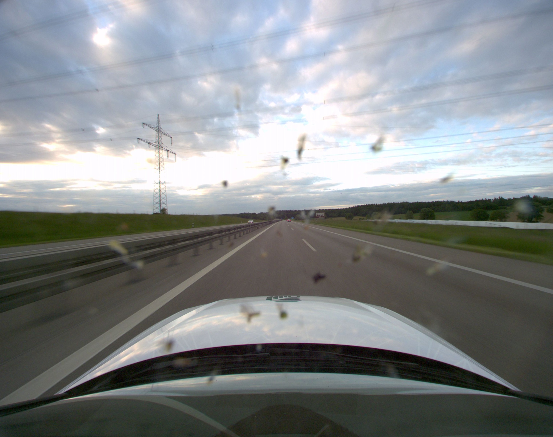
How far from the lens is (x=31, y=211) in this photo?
26.9 meters

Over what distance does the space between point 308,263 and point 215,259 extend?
3590 millimetres

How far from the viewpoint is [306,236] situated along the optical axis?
17868 mm

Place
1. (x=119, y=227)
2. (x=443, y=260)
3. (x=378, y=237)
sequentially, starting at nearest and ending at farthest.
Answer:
(x=443, y=260), (x=378, y=237), (x=119, y=227)

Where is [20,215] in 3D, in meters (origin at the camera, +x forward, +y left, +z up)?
(23.17, 29.11, 0.24)

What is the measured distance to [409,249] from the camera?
9.79m

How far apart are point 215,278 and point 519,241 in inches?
520

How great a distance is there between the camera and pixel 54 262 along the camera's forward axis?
3530 mm

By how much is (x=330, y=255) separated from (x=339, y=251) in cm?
145

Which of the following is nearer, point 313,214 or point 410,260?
point 410,260

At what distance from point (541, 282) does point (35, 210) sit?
151 ft

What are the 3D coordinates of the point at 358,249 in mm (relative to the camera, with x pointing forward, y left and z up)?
(10051, -3803, -1545)

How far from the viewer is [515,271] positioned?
585 centimetres

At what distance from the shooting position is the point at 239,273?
5836 millimetres

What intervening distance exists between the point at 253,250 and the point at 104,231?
82.9 ft

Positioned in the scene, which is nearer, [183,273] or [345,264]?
[183,273]

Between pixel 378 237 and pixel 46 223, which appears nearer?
pixel 378 237

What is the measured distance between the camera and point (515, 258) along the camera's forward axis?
25.0ft

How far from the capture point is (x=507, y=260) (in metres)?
7.32

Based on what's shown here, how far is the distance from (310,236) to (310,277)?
1269cm

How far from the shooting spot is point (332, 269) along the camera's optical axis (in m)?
6.11

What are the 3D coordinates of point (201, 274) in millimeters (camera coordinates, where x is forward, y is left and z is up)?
(5768, 2185, -1584)

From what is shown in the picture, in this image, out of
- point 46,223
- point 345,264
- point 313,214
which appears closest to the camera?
point 345,264
